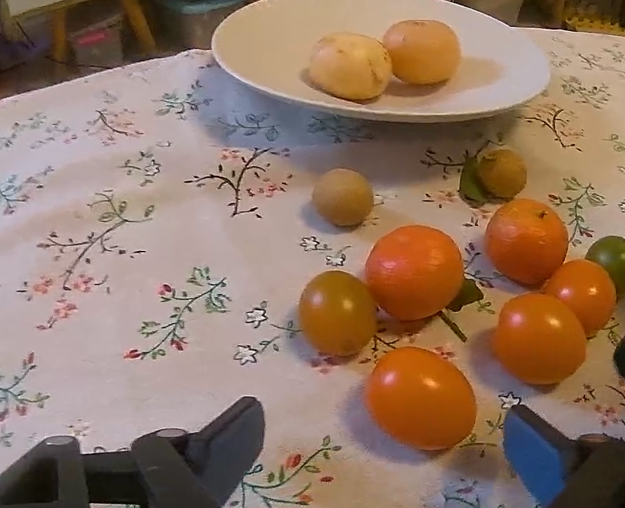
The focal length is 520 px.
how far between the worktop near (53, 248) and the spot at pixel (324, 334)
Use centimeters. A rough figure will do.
14 centimeters

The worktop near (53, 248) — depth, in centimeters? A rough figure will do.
23 centimeters

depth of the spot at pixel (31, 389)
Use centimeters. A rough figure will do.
18 centimeters

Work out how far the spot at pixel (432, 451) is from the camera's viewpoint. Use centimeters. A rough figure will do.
16 centimeters

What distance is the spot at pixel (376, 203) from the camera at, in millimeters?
254 millimeters

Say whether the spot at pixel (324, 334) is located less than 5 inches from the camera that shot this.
No

